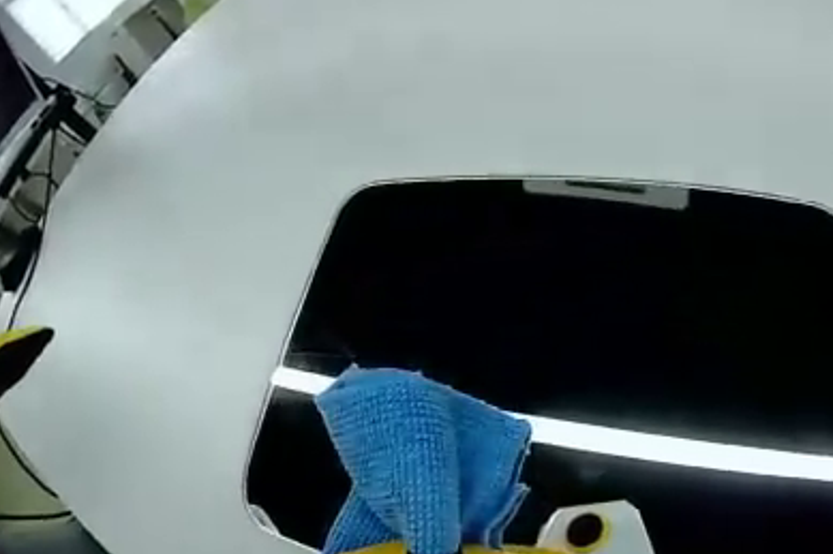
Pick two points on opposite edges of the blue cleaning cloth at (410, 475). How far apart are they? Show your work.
Actual size ≈ 4.9 cm
Opposite edges: (339, 457), (517, 504)
Apparent size = √((517 − 339)² + (504 − 457)²) = 184 px
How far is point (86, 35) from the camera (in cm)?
274.3
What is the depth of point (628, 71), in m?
0.192
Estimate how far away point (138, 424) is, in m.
0.215
